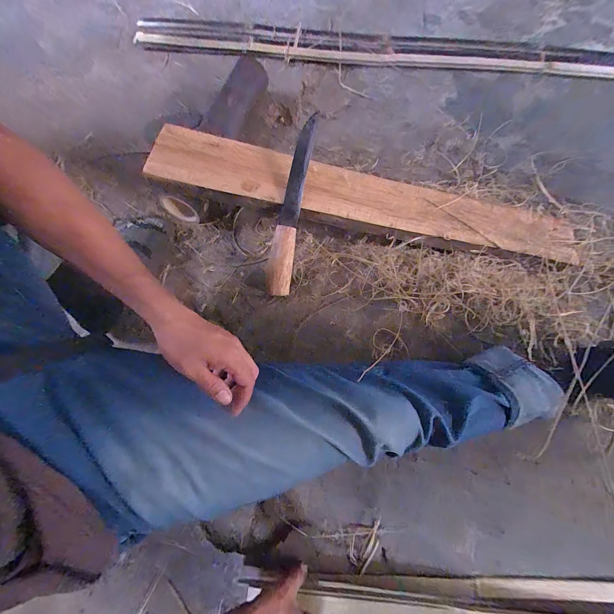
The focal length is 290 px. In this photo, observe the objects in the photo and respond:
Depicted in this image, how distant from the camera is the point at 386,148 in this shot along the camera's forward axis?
70.6cm

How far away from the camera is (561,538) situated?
450 mm

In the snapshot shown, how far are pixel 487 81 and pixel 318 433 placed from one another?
0.953 m

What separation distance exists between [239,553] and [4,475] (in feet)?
1.095

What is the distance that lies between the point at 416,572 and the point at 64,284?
1.989 feet

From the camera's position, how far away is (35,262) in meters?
0.299

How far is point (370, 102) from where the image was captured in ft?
2.482

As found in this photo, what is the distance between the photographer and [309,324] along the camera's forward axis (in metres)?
0.564

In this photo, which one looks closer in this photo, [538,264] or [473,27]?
[538,264]

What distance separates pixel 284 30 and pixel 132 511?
1076 mm

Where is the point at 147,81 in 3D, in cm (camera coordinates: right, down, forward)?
(-43.2, -61.1, 78.6)

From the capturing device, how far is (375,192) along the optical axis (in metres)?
0.558

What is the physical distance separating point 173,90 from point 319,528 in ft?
3.399

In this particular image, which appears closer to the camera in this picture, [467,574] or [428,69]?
[467,574]

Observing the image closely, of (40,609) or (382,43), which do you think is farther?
(382,43)

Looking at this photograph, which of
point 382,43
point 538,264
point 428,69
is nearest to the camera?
point 538,264

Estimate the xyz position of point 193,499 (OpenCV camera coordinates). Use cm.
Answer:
(-12.1, 20.4, 30.9)

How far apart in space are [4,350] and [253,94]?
2.384ft

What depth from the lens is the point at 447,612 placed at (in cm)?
41.2

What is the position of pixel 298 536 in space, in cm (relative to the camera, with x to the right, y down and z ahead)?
(-1.3, 34.5, 43.7)

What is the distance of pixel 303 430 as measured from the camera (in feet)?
1.115

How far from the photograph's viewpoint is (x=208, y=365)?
30.9 centimetres

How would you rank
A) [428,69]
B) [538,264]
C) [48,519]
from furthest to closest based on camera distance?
[428,69], [538,264], [48,519]
